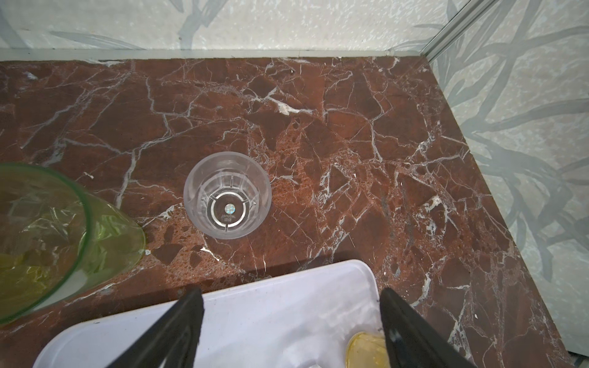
When you look at this picture and think about how far things are from the camera, which would you say is nearer, the spot at (142, 289) or the spot at (225, 16)?
The spot at (142, 289)
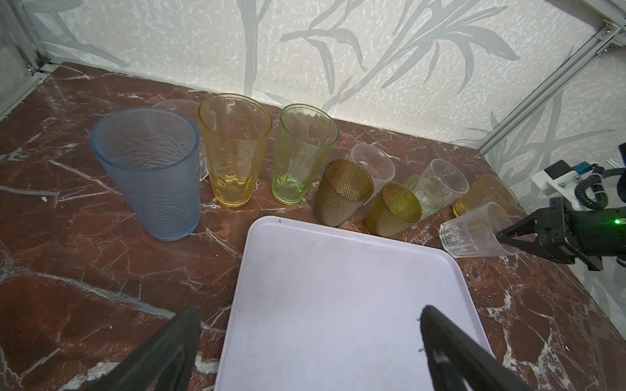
When you look at this picture and think about how far things are from the camera, which would you say is nearer, the spot at (151, 109) or the spot at (414, 330)?
The spot at (151, 109)
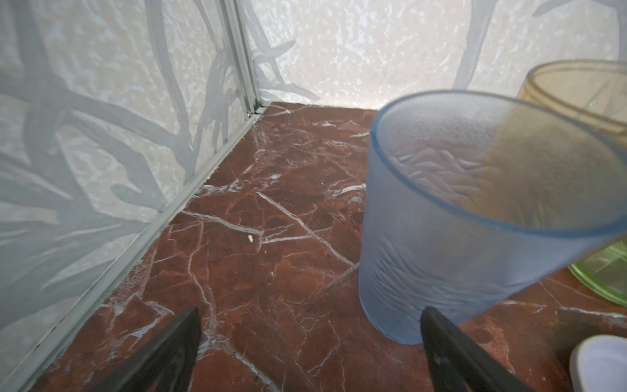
When you look at this picture and think about how far things are from the camera, which would you say is nearer, the spot at (294, 226) or the spot at (178, 44)?
The spot at (294, 226)
